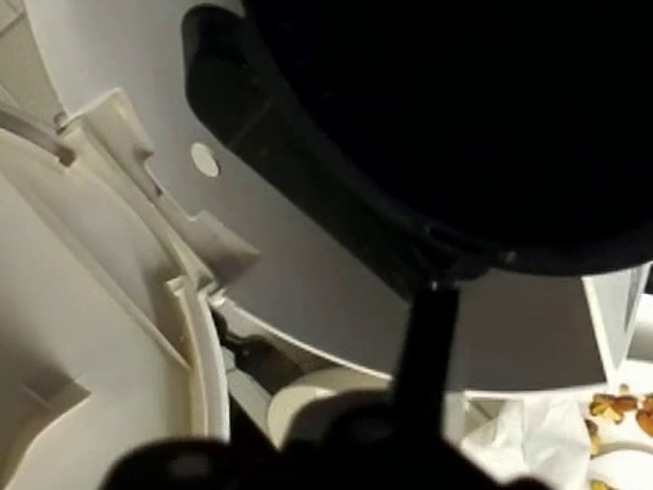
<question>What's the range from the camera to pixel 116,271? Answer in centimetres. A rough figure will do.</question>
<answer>35</answer>
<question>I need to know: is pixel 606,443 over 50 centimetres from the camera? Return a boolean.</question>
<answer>True</answer>
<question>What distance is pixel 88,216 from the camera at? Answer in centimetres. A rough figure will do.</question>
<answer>34</answer>
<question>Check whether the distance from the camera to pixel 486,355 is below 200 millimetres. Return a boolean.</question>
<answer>False</answer>
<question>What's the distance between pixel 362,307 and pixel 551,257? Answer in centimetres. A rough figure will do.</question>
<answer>9</answer>
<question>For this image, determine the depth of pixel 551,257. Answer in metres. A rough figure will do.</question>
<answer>0.23</answer>
